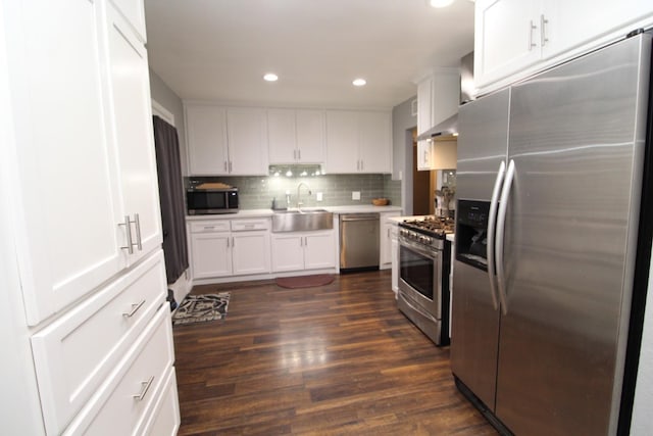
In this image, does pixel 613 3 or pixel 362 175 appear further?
pixel 362 175

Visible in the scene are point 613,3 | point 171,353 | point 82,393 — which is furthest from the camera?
point 171,353

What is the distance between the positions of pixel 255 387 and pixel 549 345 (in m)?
1.68

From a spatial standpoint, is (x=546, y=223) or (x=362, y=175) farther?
(x=362, y=175)

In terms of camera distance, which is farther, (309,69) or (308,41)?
(309,69)

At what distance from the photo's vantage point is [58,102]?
2.41ft

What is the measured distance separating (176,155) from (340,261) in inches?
98.6

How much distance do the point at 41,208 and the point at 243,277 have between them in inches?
139

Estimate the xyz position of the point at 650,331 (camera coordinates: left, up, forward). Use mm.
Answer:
(-1050, -367, 960)

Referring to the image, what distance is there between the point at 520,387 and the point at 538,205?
848mm

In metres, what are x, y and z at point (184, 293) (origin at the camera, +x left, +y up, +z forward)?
(1.67, -0.89, 3.48)

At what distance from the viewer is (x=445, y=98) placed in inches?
120

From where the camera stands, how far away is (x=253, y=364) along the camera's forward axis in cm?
221

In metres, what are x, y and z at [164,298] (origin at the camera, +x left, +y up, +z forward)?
(0.82, -0.41, 1.49)

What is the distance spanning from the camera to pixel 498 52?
61.5 inches

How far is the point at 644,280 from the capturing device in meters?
0.97

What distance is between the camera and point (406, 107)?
13.5 ft

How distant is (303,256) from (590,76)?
3541 mm

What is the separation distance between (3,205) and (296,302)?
2.92 metres

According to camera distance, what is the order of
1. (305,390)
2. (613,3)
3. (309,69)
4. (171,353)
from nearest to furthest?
(613,3) < (171,353) < (305,390) < (309,69)

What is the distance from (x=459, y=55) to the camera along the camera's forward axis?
8.85 ft

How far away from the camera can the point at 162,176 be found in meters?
2.75

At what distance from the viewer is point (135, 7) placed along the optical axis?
123 cm
